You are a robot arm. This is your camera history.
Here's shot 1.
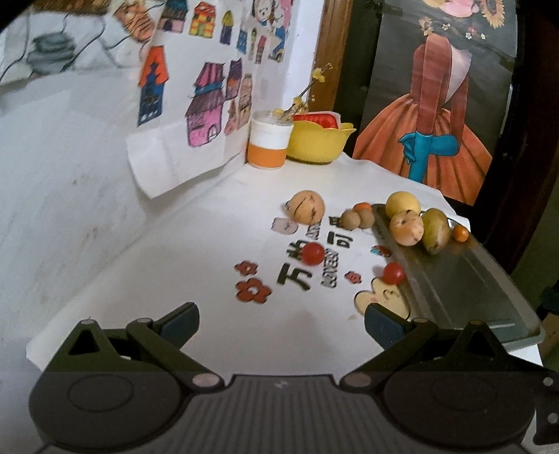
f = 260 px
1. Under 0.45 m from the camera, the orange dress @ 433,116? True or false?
false
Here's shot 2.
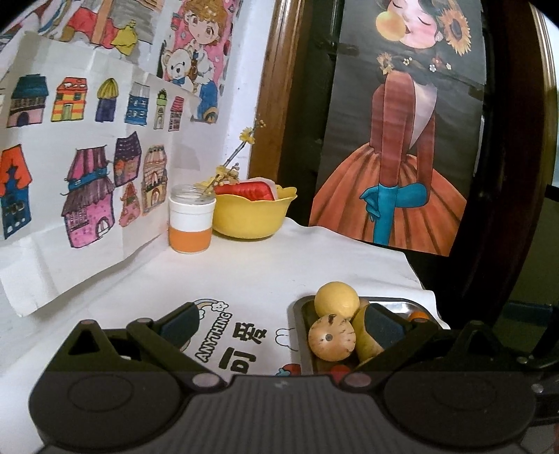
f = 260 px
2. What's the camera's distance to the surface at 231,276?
0.383 m from the camera.
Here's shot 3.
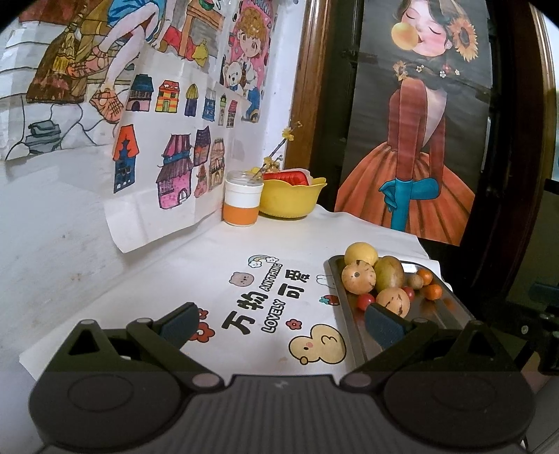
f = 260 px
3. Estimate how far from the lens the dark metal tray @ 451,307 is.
Looks like 0.321 m.
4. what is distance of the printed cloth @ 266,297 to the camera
It's about 0.320 m away.
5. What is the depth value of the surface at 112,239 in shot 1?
Around 0.204 m.
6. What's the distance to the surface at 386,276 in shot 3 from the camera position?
Maybe 0.340 m.
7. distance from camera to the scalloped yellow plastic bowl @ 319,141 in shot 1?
It's roughly 0.508 m from the lens.
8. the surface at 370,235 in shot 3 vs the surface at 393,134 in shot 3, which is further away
The surface at 393,134 in shot 3 sits farther back.
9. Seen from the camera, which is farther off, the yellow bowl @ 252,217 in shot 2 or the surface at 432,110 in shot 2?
The surface at 432,110 in shot 2 is further away.
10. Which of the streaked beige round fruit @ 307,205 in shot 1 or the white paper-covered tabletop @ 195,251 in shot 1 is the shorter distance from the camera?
The white paper-covered tabletop is closest.
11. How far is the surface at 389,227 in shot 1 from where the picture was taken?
0.340 m from the camera.
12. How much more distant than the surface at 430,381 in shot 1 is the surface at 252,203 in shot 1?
Estimated 0.301 m.
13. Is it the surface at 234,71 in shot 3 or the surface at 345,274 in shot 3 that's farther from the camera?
The surface at 234,71 in shot 3 is farther.
